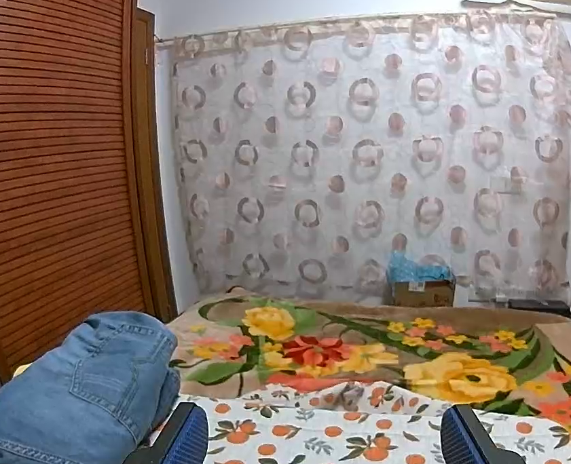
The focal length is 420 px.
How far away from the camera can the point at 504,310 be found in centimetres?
130.4

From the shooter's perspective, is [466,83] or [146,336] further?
[466,83]

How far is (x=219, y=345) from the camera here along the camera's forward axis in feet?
3.567

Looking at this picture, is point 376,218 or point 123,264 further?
point 376,218

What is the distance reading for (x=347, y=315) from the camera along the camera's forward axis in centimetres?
132.2

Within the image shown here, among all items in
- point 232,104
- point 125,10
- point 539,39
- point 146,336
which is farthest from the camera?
point 232,104

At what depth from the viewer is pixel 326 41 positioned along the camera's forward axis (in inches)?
77.60

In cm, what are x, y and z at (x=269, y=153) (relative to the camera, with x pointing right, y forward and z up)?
(-8.1, 211.9, 39.4)

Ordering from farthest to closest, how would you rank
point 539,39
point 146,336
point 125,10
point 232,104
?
point 232,104
point 539,39
point 125,10
point 146,336

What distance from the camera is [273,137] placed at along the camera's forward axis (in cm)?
210.5

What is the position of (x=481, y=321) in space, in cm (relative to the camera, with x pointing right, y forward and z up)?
(61.4, 122.1, -26.7)

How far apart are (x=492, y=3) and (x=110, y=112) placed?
69.07 inches

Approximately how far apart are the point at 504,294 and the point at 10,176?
6.556 feet

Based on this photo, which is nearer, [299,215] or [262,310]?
[262,310]

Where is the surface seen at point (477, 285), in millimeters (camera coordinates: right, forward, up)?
(910, 1873, -236)

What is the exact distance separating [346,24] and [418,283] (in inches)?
51.31

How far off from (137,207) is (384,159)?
45.51 inches

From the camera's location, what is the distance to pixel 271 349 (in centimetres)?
107.2

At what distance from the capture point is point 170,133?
2277mm

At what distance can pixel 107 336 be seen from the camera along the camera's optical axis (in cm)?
49.1

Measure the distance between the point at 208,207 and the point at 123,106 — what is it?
1.030 meters

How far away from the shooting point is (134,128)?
1.324 meters

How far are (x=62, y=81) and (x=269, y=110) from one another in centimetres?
122.0
